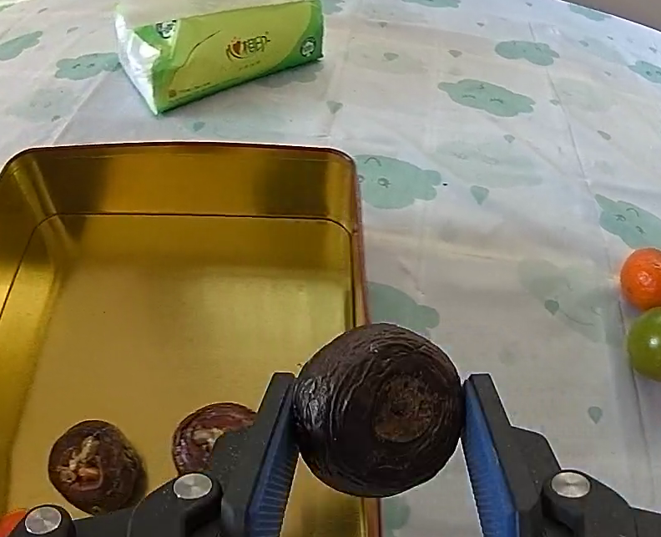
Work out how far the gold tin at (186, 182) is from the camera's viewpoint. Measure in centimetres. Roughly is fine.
24 cm, roughly.
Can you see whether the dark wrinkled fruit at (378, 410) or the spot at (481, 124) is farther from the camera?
Probably the spot at (481, 124).
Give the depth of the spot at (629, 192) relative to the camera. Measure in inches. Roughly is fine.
It's about 12 in away.
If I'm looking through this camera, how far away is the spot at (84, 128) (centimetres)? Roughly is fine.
Roughly 31 cm.
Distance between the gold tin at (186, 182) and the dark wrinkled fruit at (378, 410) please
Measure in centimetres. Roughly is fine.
About 18 cm apart.
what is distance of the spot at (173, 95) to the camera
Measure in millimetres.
Close to 314 mm.
